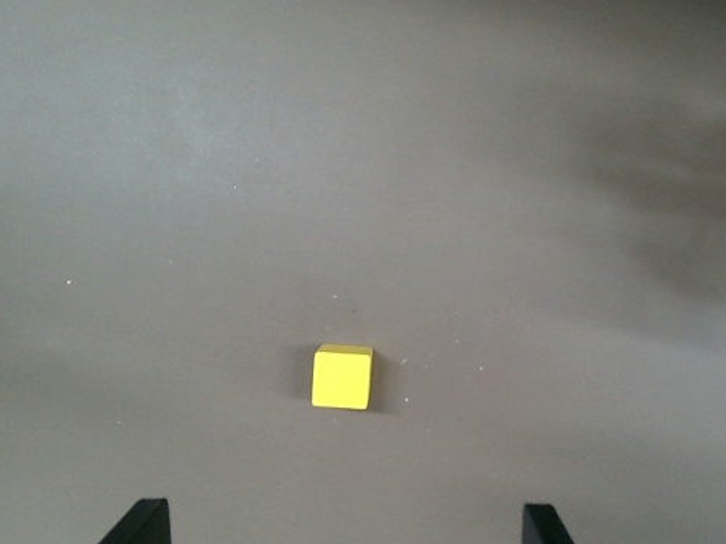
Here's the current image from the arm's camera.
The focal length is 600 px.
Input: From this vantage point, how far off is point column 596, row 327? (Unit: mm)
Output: 555
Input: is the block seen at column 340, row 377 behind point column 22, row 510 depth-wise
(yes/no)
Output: No.
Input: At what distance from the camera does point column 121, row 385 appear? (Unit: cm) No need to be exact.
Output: 60
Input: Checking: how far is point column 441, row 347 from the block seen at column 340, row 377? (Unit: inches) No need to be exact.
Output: 4
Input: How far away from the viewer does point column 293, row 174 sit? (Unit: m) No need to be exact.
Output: 0.58
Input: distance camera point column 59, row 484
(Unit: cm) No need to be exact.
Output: 61
